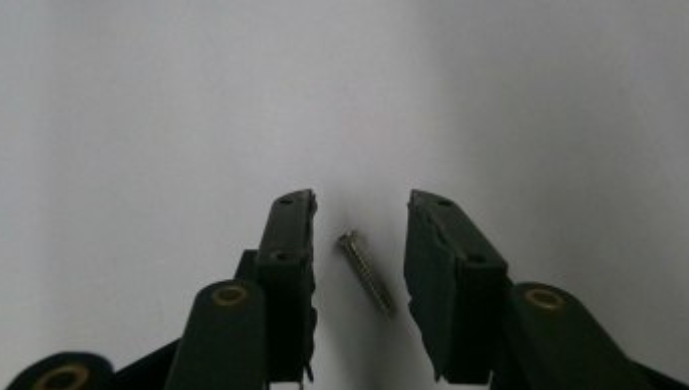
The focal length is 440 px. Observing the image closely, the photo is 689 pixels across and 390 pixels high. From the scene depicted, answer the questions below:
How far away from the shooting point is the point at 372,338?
4.36 inches

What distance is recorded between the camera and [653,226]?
0.377 ft

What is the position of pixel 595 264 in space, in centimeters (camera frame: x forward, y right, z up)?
(11.3, 6.3, -1.7)

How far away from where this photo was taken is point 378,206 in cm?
12.0

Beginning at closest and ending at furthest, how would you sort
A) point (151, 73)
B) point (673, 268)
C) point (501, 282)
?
point (501, 282) → point (673, 268) → point (151, 73)

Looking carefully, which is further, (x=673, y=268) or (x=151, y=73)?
(x=151, y=73)

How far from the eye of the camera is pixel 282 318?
0.070 metres

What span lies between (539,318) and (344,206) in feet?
0.212

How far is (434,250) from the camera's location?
3.17 inches

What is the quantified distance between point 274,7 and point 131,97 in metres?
0.053

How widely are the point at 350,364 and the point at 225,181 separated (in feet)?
0.196

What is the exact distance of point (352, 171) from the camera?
0.402 ft

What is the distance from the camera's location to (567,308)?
66 mm

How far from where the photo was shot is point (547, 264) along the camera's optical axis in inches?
4.48

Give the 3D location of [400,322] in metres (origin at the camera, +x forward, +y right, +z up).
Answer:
(0.112, 0.014, -0.032)

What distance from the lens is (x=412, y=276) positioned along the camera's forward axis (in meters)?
0.100

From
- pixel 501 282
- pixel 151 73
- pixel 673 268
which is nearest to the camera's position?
pixel 501 282

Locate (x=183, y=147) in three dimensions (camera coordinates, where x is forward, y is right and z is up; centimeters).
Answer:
(12.7, -4.8, 1.4)

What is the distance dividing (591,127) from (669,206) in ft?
0.089

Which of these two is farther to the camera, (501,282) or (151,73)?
(151,73)

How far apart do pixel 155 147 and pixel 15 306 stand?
59 millimetres

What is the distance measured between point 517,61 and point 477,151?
31 millimetres
